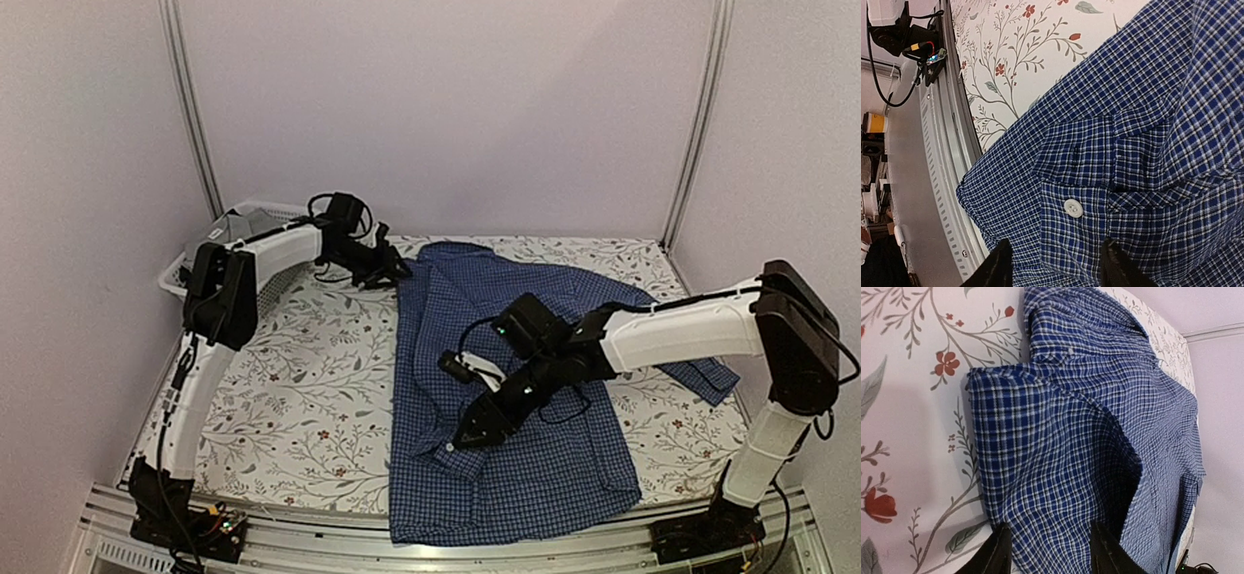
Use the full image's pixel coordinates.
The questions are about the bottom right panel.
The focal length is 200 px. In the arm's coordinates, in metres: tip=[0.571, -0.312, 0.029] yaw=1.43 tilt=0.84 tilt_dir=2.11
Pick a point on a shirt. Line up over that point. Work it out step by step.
Shirt: at (1064, 466)
Spot straight below the gripper: (1027, 518)
Error right in the image ≈ 0.024 m
Error up in the image ≈ 0.030 m
Image right, in the arm's axes = (cos(yaw), sin(yaw)) = (cos(1.43), sin(1.43)) = (0.140, 0.990)
Image up, in the arm's axes = (-sin(yaw), cos(yaw)) = (-0.990, 0.140)
Move = error right × image right + error up × image up = 0.024 × (0.140, 0.990) + 0.030 × (-0.990, 0.140) = (-0.026, 0.028) m
Goal = tip + move = (0.571, -0.312) + (-0.026, 0.028) = (0.545, -0.284) m
Distance to move = √((-0.026)² + 0.028²) = 0.038 m
Lined up to begin with (within 0.02 m)? 0.038 ≥ 0.02, so no
